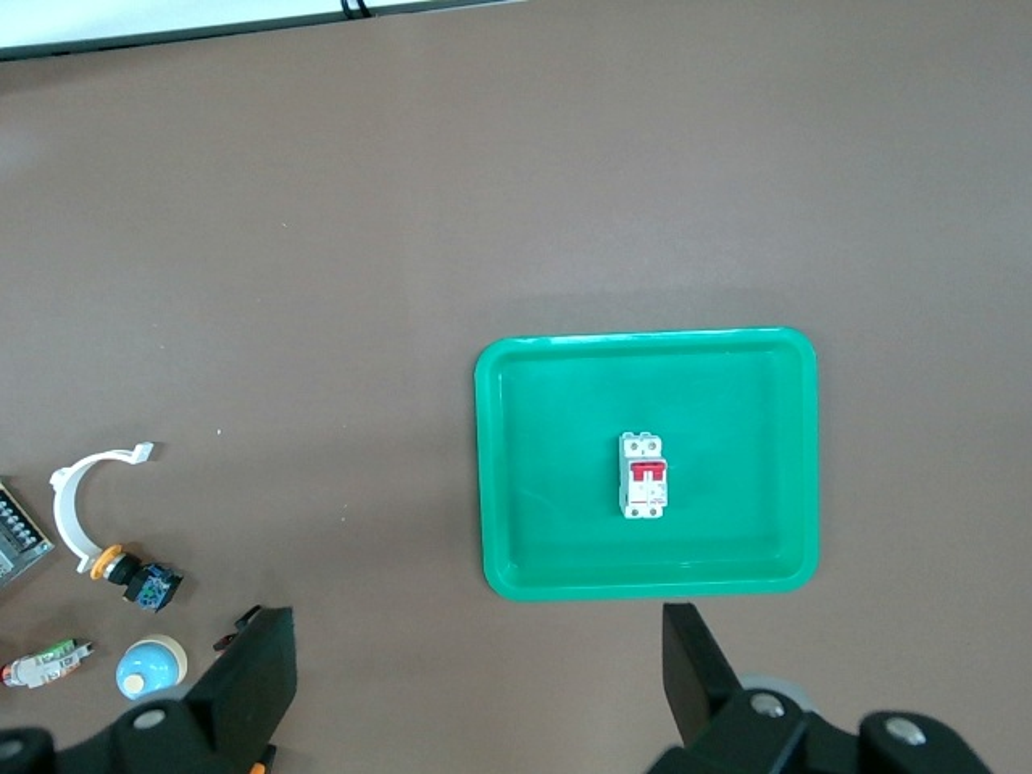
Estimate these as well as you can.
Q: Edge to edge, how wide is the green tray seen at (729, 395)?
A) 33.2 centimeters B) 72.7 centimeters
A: A)
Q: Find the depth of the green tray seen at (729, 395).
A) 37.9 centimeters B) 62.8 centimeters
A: B)
